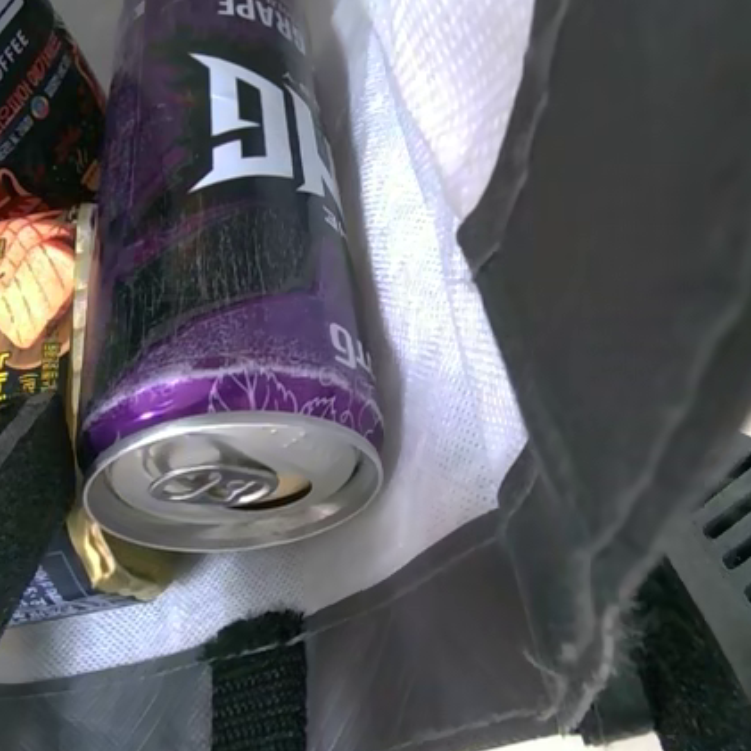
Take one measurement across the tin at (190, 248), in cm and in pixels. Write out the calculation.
Real size ≈ 5.1 cm
Opposite edges: (95, 248), (346, 248)
Size in the image = 346 - 95 = 251 px
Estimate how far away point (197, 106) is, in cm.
14.6
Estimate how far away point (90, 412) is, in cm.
11.9
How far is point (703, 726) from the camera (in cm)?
6.8
